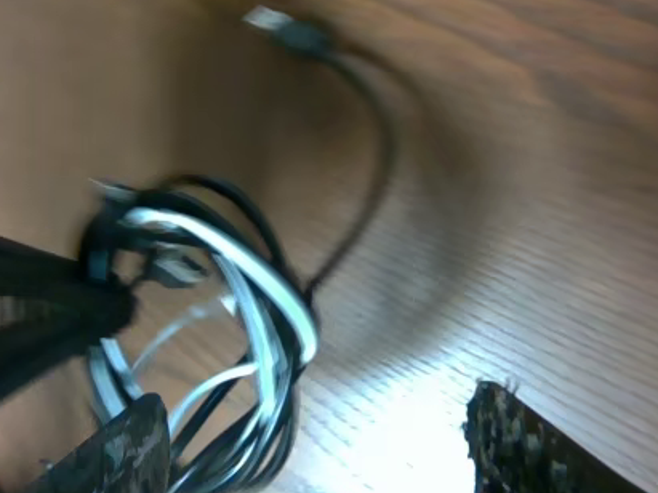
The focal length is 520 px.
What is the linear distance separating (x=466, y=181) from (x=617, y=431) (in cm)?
10.5

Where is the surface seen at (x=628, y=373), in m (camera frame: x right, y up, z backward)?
(0.104, -0.044, -0.183)

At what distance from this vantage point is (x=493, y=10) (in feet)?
0.660

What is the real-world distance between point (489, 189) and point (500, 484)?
0.151m

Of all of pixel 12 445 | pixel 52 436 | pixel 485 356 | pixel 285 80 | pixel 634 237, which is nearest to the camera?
pixel 634 237

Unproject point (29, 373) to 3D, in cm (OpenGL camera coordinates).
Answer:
(-10.4, -4.4, -17.4)

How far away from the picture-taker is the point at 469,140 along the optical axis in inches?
8.13

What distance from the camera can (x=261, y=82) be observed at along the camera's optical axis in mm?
253

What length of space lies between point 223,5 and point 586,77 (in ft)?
0.575

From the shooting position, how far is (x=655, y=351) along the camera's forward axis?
0.179 metres

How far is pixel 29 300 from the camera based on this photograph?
0.556ft

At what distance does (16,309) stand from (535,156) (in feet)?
0.621

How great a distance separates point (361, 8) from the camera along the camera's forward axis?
22.7cm

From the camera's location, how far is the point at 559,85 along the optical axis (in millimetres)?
191

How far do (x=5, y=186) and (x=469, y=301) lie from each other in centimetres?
33.5

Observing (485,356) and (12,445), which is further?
(12,445)

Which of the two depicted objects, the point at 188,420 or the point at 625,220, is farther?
the point at 188,420

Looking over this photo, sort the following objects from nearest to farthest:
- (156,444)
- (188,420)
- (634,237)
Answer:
(156,444) → (634,237) → (188,420)

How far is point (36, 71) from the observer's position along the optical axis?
34.3cm

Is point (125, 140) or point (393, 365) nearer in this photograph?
point (393, 365)

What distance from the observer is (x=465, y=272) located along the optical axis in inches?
8.22

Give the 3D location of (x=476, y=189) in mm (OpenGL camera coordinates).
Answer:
(57, 22, -206)

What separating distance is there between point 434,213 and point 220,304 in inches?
4.84
